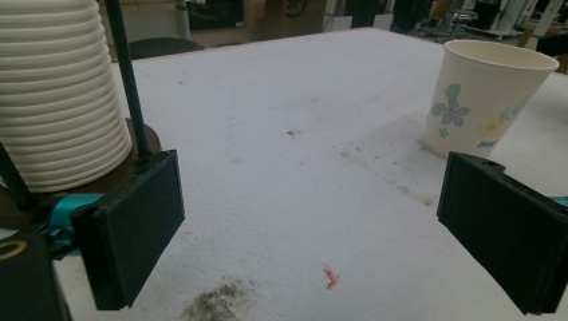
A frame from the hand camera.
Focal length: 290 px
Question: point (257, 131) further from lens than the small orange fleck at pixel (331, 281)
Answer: yes

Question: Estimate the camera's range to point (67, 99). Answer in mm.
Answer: around 143 millimeters

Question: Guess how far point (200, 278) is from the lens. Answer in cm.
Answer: around 13.6 centimeters

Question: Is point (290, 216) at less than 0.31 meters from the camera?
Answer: yes

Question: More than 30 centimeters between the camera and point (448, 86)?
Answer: no

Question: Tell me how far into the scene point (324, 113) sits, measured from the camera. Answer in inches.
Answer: around 11.3 inches

